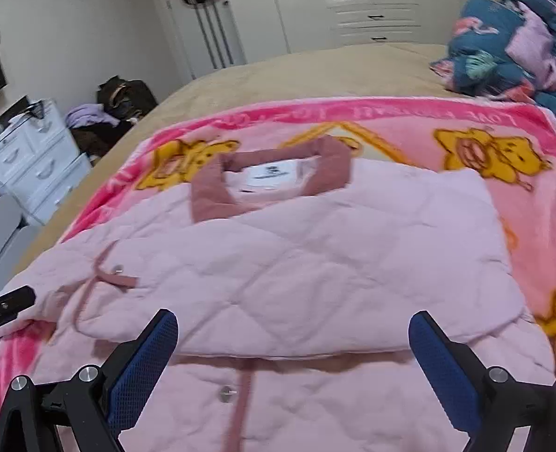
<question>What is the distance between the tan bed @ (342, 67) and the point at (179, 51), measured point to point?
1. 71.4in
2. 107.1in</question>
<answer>2. 107.1in</answer>
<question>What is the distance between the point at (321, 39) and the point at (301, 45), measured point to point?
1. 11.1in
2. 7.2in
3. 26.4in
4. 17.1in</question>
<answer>2. 7.2in</answer>
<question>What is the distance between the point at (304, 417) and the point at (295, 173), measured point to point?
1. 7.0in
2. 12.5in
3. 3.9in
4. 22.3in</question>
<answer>2. 12.5in</answer>
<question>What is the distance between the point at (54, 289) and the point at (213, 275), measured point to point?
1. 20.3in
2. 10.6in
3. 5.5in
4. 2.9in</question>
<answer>2. 10.6in</answer>
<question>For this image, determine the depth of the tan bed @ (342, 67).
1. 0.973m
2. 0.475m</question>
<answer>1. 0.973m</answer>
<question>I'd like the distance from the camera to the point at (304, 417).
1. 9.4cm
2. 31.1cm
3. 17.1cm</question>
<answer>3. 17.1cm</answer>
